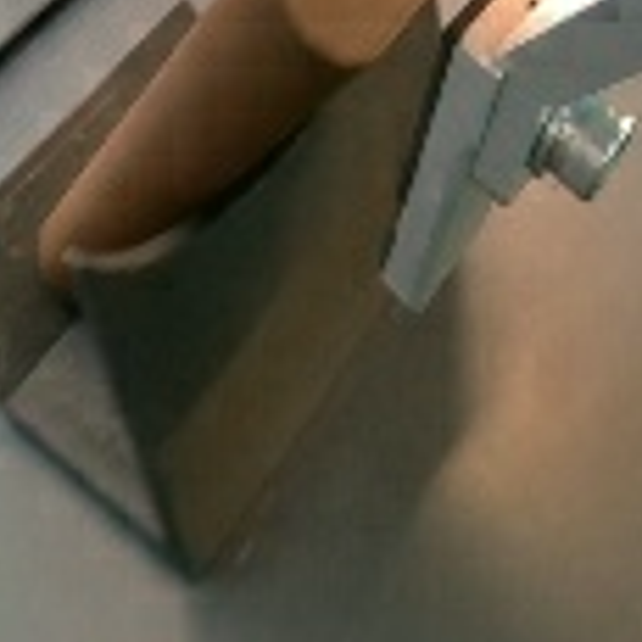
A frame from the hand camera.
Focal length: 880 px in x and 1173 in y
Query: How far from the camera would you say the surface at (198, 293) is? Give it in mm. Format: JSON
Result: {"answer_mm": 185}
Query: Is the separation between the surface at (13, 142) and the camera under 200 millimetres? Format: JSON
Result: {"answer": false}
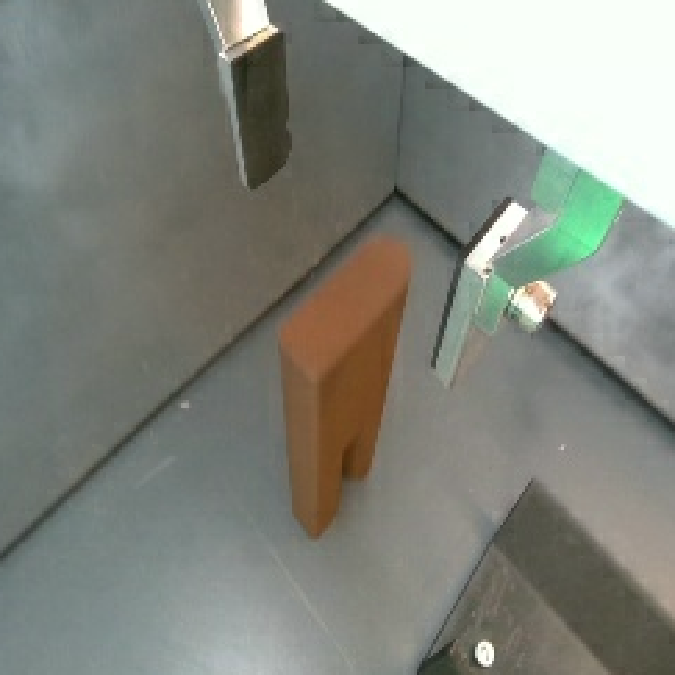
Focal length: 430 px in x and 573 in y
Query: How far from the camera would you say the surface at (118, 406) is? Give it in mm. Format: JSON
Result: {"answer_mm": 289}
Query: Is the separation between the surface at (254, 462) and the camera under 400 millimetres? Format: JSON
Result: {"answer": true}
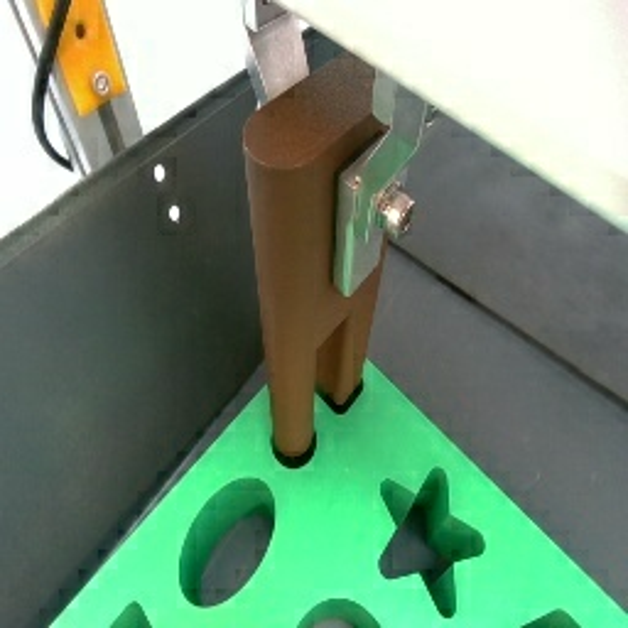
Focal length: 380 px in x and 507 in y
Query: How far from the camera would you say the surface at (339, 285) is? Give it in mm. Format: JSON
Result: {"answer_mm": 139}
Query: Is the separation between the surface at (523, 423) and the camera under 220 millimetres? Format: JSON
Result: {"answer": false}
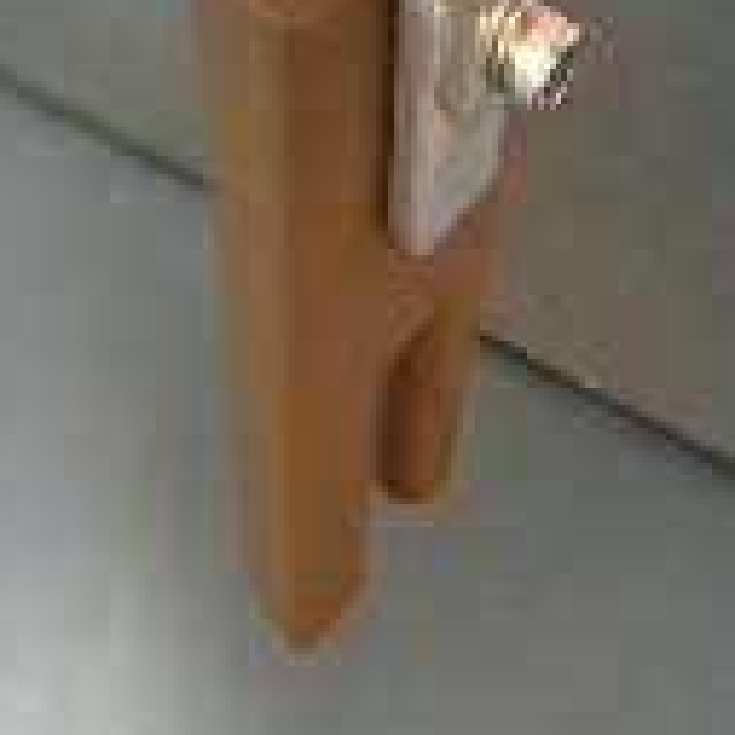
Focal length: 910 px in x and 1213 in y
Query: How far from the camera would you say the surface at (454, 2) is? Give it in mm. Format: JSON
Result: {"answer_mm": 117}
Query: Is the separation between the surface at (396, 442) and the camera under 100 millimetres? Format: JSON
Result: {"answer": false}
